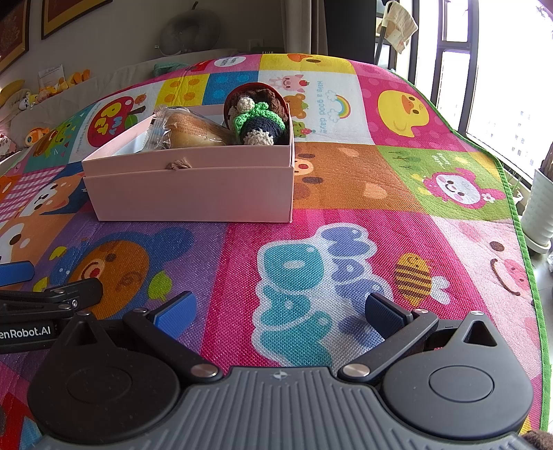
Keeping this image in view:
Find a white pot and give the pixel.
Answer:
(539, 215)

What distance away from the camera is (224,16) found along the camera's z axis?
0.928 metres

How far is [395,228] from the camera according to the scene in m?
0.215

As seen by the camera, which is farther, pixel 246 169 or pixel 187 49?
pixel 187 49

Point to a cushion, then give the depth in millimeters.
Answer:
(190, 31), 915 millimeters

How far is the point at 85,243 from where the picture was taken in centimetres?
19.4

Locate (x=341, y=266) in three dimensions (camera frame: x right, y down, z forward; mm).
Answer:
(43, 23, 179)

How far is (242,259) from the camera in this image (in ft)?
0.606

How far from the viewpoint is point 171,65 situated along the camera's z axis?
0.863 meters

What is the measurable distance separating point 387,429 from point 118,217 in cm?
25.8

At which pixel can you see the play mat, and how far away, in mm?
(380, 180), 286 mm

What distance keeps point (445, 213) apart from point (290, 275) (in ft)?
0.645

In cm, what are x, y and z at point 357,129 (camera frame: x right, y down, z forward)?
(13.5, -17.9, 40.7)

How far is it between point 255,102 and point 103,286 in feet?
0.697

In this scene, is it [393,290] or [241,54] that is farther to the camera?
[241,54]

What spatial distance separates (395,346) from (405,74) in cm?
399.8

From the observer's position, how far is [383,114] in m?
0.415

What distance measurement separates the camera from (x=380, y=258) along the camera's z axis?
7.27 inches

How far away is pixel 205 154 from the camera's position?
0.181 meters
